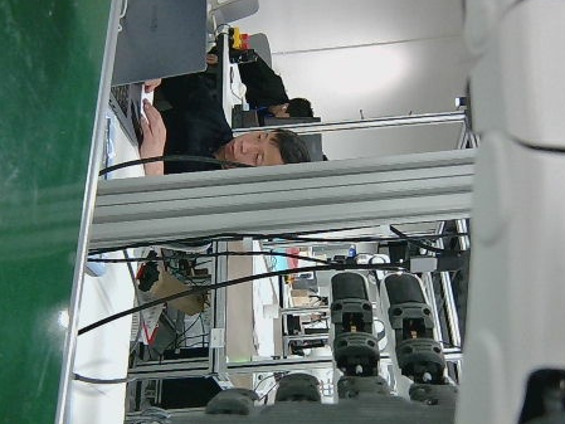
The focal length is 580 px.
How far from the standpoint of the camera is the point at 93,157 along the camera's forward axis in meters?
0.424

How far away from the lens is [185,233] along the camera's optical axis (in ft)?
1.831

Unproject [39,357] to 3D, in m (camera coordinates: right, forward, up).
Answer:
(-0.129, 0.310, -0.077)

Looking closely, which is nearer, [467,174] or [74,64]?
[74,64]

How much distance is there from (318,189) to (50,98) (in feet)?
0.862

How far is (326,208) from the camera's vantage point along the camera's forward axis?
545 millimetres

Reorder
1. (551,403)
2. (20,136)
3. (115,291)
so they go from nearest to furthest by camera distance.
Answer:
(551,403) → (20,136) → (115,291)

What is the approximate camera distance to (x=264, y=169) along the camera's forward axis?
22.34 inches

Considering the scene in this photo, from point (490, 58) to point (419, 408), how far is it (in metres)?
0.061

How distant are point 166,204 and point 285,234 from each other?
11.6cm

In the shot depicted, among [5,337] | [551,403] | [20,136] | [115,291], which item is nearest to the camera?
[551,403]

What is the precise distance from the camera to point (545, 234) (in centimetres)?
7.4

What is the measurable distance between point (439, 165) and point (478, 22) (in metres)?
0.461

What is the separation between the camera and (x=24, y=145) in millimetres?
311

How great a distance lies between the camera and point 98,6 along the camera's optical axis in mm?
465

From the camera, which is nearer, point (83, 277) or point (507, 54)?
point (507, 54)

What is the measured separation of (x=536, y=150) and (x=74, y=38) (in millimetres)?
382

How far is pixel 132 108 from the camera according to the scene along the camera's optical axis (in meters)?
1.352

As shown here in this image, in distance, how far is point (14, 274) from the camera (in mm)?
289

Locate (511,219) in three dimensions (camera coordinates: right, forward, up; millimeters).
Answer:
(31, 77, -1)

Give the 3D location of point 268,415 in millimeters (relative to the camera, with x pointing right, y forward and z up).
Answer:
(-2, 103, -36)

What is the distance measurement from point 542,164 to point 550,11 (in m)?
0.023

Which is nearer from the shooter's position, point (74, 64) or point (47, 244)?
point (47, 244)
